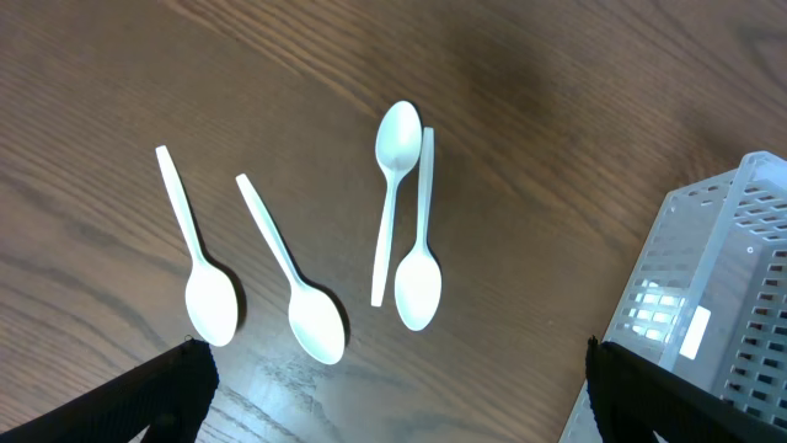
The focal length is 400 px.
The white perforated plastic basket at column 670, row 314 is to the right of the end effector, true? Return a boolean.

true

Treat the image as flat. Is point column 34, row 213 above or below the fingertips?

above

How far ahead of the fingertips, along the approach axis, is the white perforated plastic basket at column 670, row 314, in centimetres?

14.7 cm

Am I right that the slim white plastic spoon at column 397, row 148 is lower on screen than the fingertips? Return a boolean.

false

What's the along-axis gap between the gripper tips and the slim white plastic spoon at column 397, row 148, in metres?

0.252 m

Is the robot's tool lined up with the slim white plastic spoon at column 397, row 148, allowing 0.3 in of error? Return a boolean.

false

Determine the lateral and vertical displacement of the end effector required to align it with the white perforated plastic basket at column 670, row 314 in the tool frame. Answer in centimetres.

19.0 cm right, 10.5 cm down

